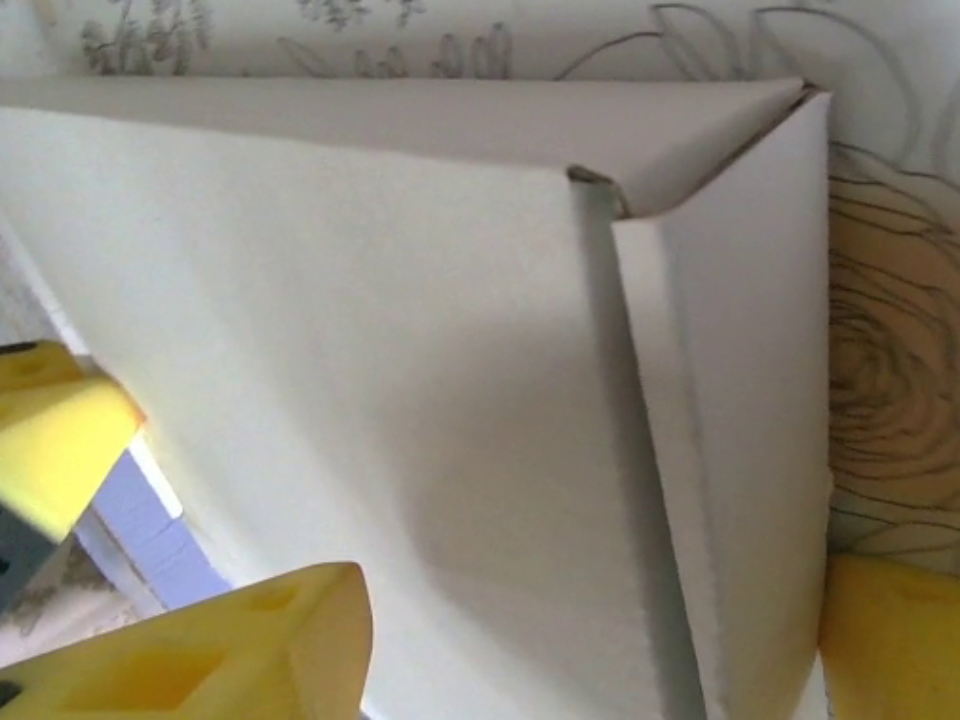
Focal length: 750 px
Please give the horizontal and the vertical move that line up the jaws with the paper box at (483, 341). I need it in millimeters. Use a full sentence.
Lining up the fingers on the paper box means moving them 10 mm to the left and 42 mm up.
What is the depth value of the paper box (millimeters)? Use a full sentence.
In camera coordinates, the paper box has a depth of 65 mm.
